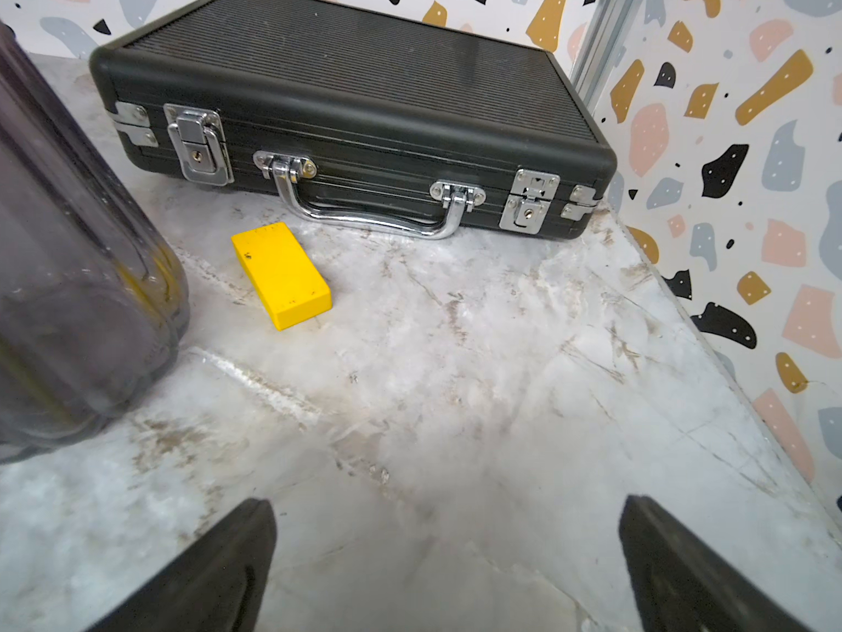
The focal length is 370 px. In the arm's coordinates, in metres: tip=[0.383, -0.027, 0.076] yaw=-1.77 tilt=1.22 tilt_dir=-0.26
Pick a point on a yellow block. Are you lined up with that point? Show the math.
Yellow block: at (290, 287)
Spot straight below the gripper: (423, 567)
Gap right in the image: about -0.076 m
Gap up in the image: about 0.105 m
Image right, in the arm's axes = (cos(yaw), sin(yaw)) = (cos(-1.77), sin(-1.77)) = (-0.198, -0.980)
Image up, in the arm's axes = (-sin(yaw), cos(yaw)) = (0.980, -0.198)
Move = gap right * image right + gap up * image up = -0.076 * (-0.198, -0.980) + 0.105 * (0.980, -0.198) = (0.118, 0.054) m
Target = tip + move = (0.383, -0.027) + (0.118, 0.054) = (0.501, 0.027) m
Distance to move = sqrt(0.118^2 + 0.054^2) = 0.130 m
Lined up (within 0.02 m)? 0.130 >= 0.02, so no
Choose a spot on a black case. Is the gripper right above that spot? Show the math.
Black case: at (404, 102)
Spot straight below the gripper: (423, 567)
Gap right in the image: about -0.032 m
Gap up in the image: about 0.200 m
Image right, in the arm's axes = (cos(yaw), sin(yaw)) = (cos(-1.77), sin(-1.77)) = (-0.198, -0.980)
Image up, in the arm's axes = (-sin(yaw), cos(yaw)) = (0.980, -0.198)
Move = gap right * image right + gap up * image up = -0.032 * (-0.198, -0.980) + 0.200 * (0.980, -0.198) = (0.202, -0.008) m
Target = tip + move = (0.383, -0.027) + (0.202, -0.008) = (0.585, -0.035) m
Distance to move = sqrt(0.202^2 + (-0.008)^2) = 0.202 m
Lined up (within 0.02 m)? 0.202 >= 0.02, so no
